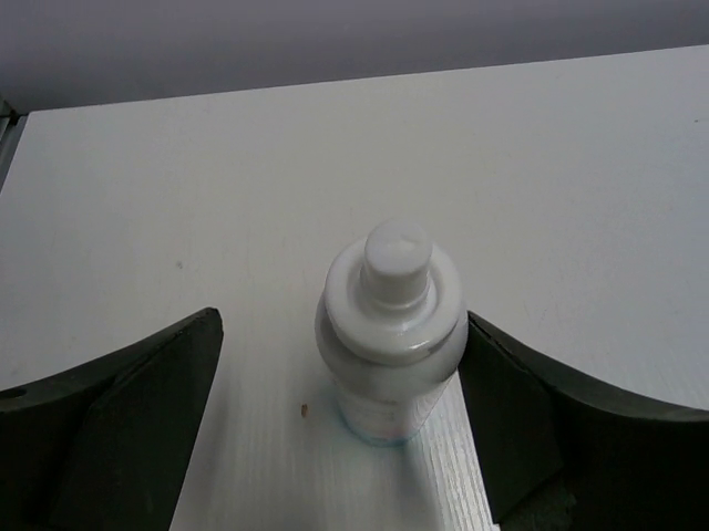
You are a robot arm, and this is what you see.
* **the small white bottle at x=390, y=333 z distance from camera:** 10.6 centimetres
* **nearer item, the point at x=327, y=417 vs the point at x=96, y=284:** the point at x=327, y=417
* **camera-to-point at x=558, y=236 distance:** 26.5 centimetres
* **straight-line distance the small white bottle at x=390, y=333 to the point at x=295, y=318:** 14.7 centimetres
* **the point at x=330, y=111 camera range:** 32.4 centimetres
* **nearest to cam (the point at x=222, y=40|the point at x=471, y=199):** the point at x=471, y=199
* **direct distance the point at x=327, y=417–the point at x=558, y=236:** 17.5 centimetres
